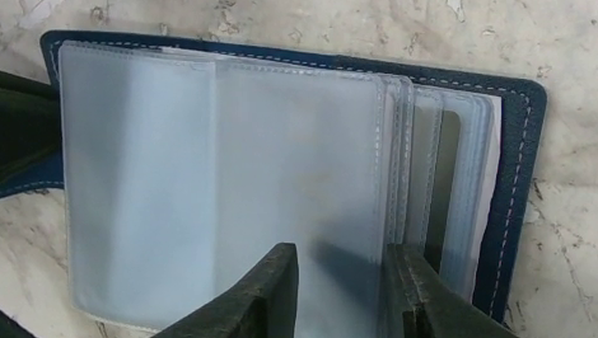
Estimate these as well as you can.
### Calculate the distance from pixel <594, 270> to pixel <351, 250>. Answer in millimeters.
66

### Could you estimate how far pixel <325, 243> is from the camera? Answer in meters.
0.163

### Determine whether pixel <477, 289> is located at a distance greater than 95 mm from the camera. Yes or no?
Yes

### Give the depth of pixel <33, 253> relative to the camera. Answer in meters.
0.244

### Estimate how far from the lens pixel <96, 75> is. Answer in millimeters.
184

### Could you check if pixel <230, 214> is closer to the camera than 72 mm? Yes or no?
No

